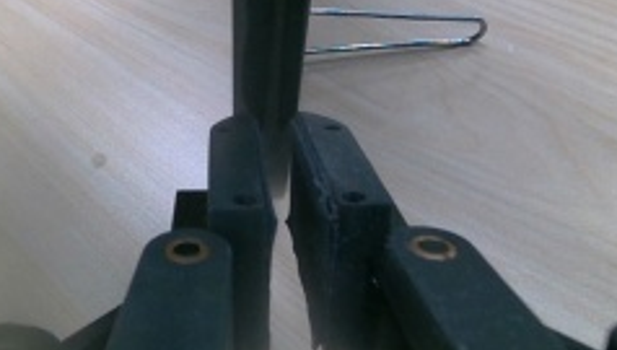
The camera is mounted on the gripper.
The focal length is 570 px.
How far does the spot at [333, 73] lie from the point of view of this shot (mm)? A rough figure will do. 220 millimetres
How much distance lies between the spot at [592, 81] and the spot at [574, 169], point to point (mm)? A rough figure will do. 37 millimetres
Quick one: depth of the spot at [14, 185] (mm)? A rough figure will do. 208 millimetres
